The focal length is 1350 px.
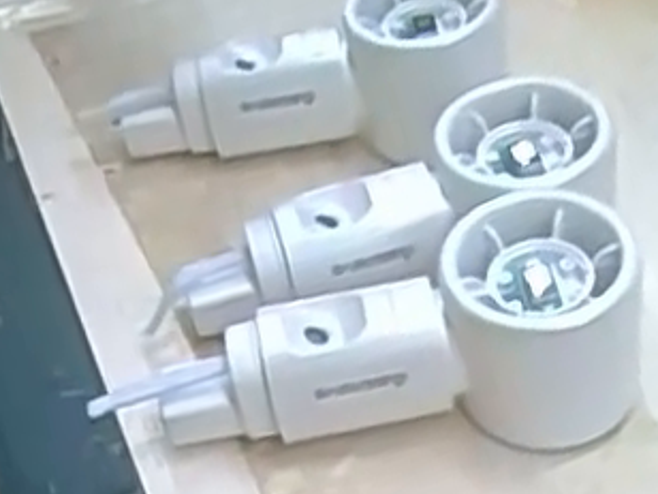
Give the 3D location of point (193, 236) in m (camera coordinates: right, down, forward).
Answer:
(-0.051, -0.004, 0.508)

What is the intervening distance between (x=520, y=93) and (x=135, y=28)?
0.713 ft

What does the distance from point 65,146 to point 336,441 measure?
0.181 meters

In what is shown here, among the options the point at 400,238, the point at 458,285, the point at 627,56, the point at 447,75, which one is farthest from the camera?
the point at 627,56

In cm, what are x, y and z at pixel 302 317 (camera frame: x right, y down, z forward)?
(-0.8, 2.1, 40.3)

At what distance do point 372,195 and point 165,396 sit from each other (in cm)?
9.6

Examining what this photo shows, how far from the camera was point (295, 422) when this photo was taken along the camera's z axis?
40.2 cm

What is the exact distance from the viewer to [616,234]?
1.277 feet

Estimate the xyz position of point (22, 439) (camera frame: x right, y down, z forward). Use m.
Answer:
(-0.098, 0.062, 0.434)

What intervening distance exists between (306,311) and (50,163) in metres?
0.163

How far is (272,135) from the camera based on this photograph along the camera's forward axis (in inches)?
20.13

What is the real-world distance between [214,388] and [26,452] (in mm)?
73

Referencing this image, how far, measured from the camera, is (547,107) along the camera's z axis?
0.447 metres

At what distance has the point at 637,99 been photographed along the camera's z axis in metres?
0.554

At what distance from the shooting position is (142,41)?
60.1 cm

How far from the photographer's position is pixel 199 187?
52.0cm

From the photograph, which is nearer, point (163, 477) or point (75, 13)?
point (163, 477)

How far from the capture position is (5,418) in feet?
1.451

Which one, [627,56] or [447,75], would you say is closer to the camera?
[447,75]

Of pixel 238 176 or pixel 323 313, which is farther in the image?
pixel 238 176

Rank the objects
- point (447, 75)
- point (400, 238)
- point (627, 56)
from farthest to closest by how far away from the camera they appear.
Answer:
point (627, 56) > point (447, 75) > point (400, 238)

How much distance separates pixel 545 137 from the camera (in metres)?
0.444
